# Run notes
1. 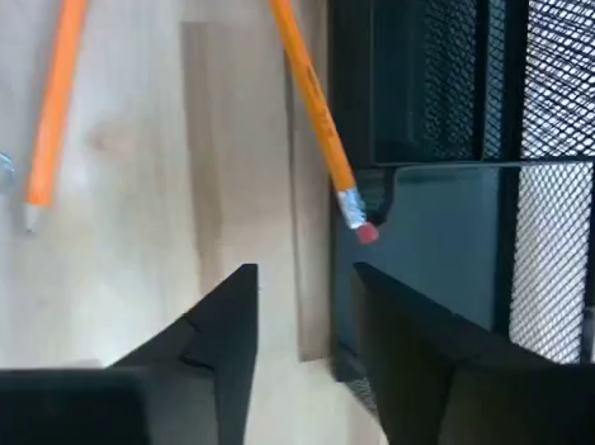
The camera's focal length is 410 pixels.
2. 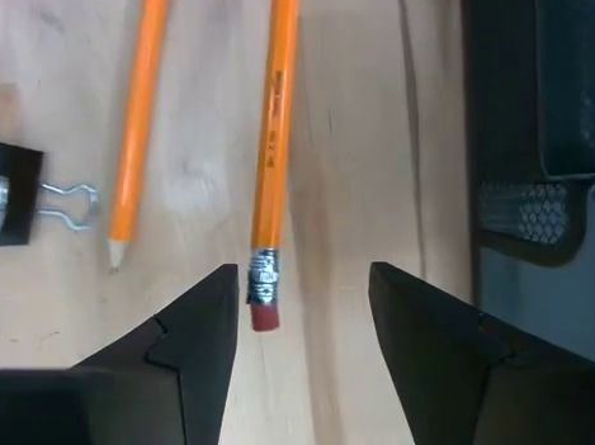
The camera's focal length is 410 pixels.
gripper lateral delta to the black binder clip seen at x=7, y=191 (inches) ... 4 to the left
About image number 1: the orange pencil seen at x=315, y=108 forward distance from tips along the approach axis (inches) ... 3
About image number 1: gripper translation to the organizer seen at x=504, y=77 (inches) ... 4 to the right; 2 up; 5 forward
